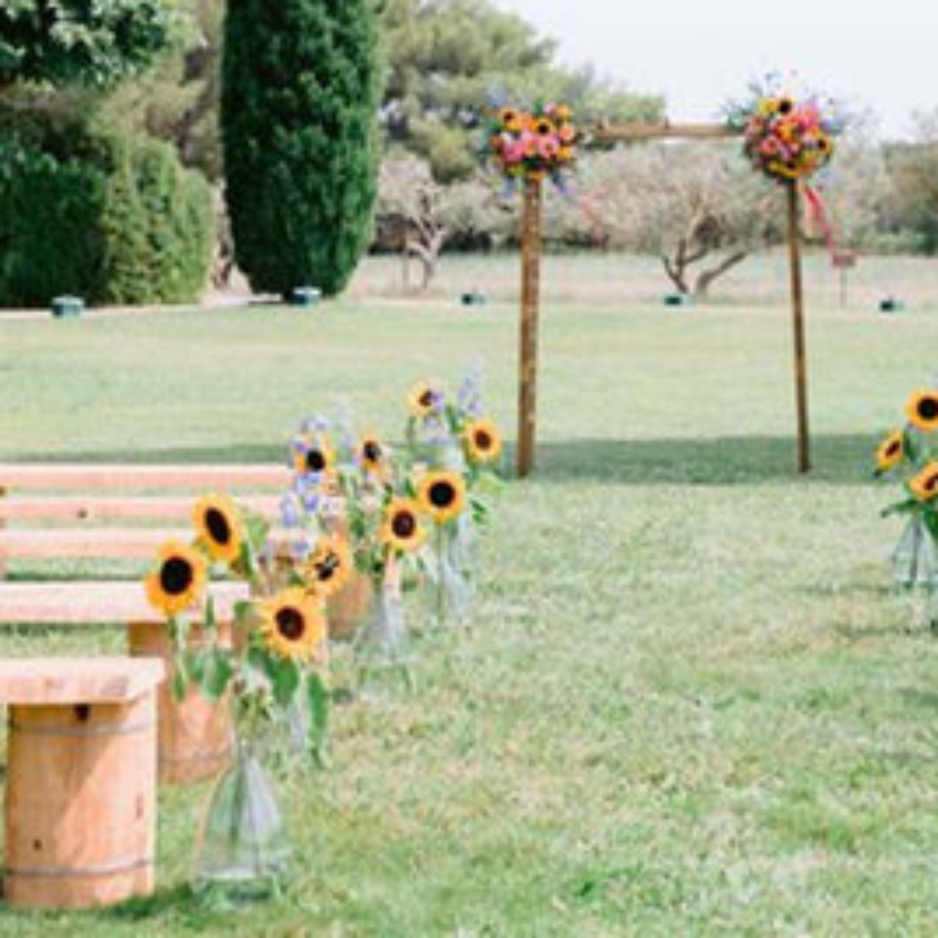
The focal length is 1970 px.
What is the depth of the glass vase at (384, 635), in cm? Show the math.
Edges: (393, 563), (407, 688)
Physical size ≈ 35.7 cm
Apparent size = √((407 - 393)² + (688 - 563)²) = 126 px
Depth = focal length × physical size / apparent size = 1970 × 35.7 / 126 = 558.2 cm
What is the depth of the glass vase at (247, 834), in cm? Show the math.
Edges: (246, 739), (222, 908)
Physical size ≈ 32.4 cm
Apparent size = √((246 - 222)² + (908 - 739)²) = 171 px
Depth = focal length × physical size / apparent size = 1970 × 32.4 / 171 = 373.3 cm
